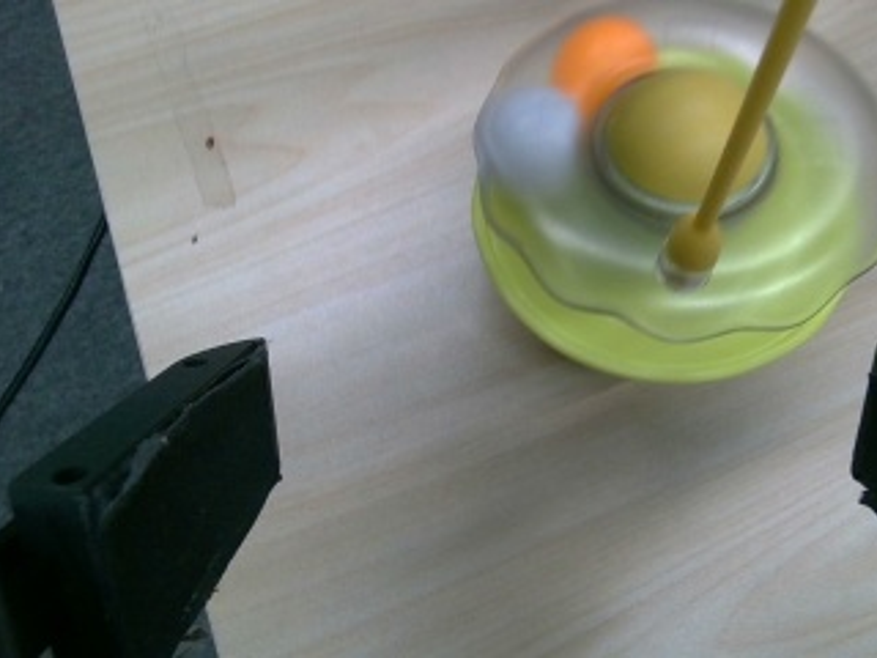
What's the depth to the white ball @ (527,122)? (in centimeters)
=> Around 13 cm.
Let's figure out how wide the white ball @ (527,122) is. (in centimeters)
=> Around 2 cm.
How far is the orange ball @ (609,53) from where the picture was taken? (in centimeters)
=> Around 13 cm.
